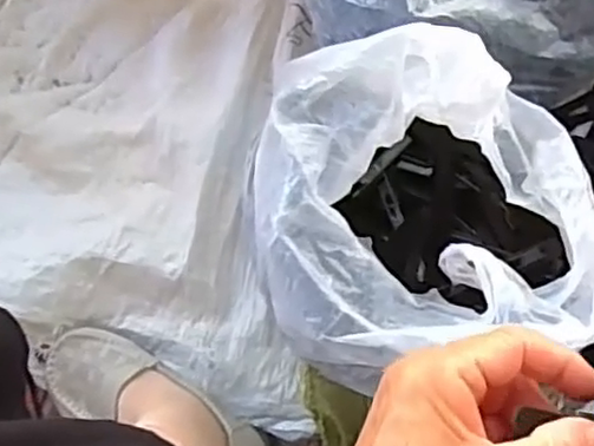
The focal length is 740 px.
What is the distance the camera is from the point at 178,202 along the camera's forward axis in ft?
2.399

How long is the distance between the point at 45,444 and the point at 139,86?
0.505m

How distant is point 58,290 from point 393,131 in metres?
0.341

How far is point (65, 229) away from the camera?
2.398 feet

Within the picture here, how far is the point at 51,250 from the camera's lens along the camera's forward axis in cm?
71.6

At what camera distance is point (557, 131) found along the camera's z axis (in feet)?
1.897

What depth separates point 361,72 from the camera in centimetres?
53.4

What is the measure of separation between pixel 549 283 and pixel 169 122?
1.316 feet

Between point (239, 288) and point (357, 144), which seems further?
point (239, 288)

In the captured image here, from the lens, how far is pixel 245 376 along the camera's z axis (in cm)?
69.4

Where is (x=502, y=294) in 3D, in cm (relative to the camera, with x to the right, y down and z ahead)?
(15.3, 5.3, 54.0)

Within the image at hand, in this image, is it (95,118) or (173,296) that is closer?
(173,296)

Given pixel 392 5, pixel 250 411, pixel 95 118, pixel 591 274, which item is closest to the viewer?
pixel 591 274

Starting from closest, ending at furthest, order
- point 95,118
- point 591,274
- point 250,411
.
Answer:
point 591,274, point 250,411, point 95,118

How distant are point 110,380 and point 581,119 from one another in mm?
496

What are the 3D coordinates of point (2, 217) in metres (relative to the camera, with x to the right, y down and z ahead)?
(-0.274, -0.009, 0.751)

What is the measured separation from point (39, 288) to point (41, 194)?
105 mm

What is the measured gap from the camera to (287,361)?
0.687 meters

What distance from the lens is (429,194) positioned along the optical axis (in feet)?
2.182

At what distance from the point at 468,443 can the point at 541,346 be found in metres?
0.048

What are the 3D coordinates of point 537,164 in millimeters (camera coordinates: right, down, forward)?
(193, -46, 567)

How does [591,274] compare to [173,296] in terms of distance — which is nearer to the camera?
[591,274]

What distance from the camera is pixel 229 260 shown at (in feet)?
2.367
